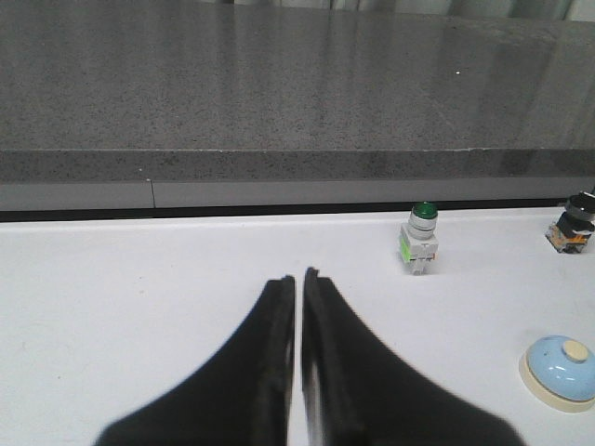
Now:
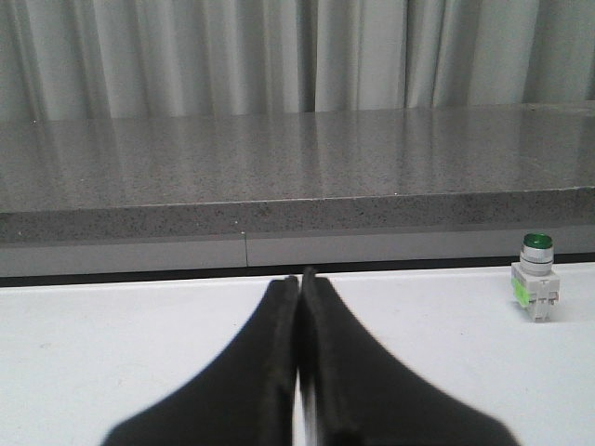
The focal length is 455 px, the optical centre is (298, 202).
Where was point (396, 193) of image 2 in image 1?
[306, 147]
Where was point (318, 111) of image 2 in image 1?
[238, 3]
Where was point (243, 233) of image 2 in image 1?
[148, 180]
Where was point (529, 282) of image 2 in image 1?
[412, 246]
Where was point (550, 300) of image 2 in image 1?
[428, 259]
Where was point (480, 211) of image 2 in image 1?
[382, 167]
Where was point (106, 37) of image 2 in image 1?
out of view
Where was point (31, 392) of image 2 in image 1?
out of view
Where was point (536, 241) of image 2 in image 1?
[424, 211]
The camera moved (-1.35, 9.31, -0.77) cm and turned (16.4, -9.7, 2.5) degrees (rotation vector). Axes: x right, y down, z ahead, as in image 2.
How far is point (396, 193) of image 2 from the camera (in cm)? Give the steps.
Same point in image 1: (306, 147)
Lens distortion: small
Without the rotation = (306, 147) rotated by (-16.4, 9.7, -2.5) degrees = (385, 277)
Shift in y = 277 − 193 = 84 px
Pixels from centre = 277 − 202 = 75 px
Depth = (focal length × move down − pixels from centre × move ahead) / shift = (455 × 9.31 − 75 × (-0.77)) / 84 = (4236.05 − (-57.75)) / 84 = 4293.8 / 84 = 51.1 cm
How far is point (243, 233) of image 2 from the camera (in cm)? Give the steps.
Same point in image 1: (148, 180)
Lens distortion: small
Without the rotation = (148, 180) rotated by (-16.4, 9.7, -2.5) degrees = (229, 316)
Shift in y = 316 − 233 = 83 px
Pixels from centre = 316 − 202 = 114 px
Depth = (focal length × move down − pixels from centre × move ahead) / shift = (455 × 9.31 − 114 × (-0.77)) / 83 = (4236.05 − (-87.78)) / 83 = 4323.83 / 83 = 52.1 cm
